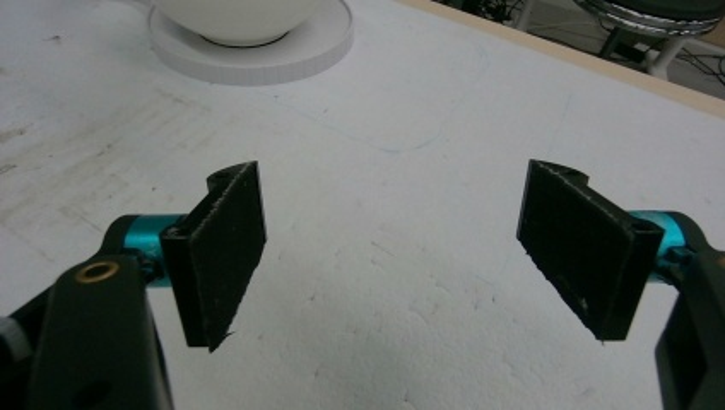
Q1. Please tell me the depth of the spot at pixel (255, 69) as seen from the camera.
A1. 26.3 centimeters

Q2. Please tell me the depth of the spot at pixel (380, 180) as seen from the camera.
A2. 22.2 centimeters

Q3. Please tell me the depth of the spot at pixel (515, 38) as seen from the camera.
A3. 36.3 centimeters

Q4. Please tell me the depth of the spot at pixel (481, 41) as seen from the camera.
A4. 33.7 centimeters

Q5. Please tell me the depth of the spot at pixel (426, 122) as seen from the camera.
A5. 26.0 centimeters

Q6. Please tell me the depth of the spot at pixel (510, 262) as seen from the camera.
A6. 19.3 centimeters

